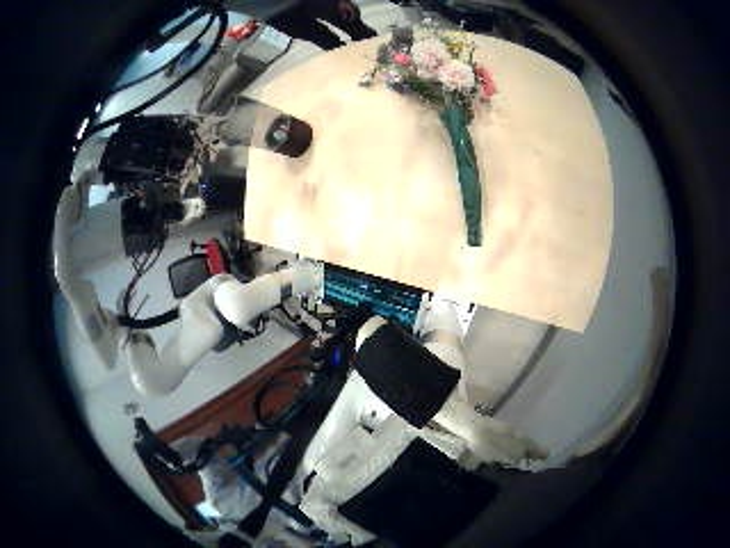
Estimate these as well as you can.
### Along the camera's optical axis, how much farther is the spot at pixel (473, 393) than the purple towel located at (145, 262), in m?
I don't see the purple towel anywhere in the frame.

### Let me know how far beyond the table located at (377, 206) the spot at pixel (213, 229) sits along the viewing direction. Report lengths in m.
Around 1.588 m, I think.

